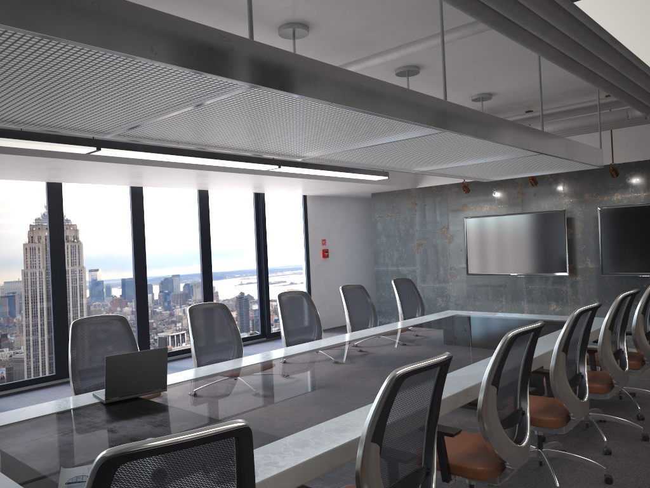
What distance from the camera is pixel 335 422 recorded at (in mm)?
2682

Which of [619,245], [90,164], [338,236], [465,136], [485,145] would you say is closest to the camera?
[465,136]

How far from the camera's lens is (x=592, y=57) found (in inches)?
155

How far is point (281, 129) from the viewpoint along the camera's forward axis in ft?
11.2

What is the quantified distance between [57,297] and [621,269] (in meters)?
7.45

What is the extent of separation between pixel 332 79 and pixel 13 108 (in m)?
1.53

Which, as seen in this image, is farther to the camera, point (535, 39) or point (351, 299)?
point (351, 299)

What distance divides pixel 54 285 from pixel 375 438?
631 centimetres

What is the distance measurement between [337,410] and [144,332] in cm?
583

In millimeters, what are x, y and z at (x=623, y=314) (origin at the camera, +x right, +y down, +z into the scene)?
(2343, 557, 4426)

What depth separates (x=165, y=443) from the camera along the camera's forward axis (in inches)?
51.5

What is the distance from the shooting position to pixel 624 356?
438cm

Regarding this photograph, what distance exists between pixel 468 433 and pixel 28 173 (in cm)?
534

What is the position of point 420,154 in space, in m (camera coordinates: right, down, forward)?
(0.79, -0.74, 4.65)

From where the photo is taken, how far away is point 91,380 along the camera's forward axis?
12.7 feet

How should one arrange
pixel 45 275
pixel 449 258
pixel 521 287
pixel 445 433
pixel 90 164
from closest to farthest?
pixel 445 433 < pixel 90 164 < pixel 45 275 < pixel 521 287 < pixel 449 258

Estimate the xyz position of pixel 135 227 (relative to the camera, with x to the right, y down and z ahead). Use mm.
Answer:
(-2701, -231, 8024)

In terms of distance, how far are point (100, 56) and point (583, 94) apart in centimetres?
664

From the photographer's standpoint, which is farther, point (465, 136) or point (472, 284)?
point (472, 284)

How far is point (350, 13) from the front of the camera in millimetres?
4276

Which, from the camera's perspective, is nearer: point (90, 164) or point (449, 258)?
point (90, 164)

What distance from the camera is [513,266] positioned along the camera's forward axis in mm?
8645

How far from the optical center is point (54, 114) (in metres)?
2.82
